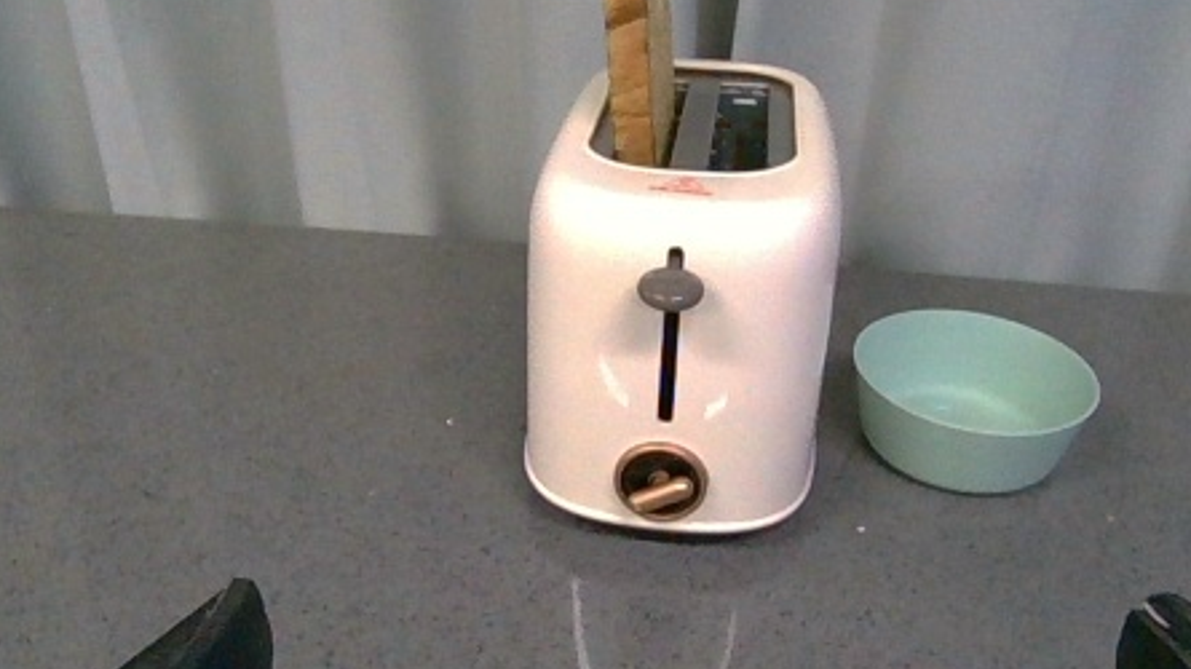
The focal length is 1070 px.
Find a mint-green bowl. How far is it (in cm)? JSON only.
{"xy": [975, 400], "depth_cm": 58.6}
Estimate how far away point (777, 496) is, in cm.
46.5
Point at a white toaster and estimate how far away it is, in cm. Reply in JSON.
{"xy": [683, 276], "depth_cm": 38.7}
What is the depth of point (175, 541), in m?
0.48
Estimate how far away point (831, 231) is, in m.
0.42
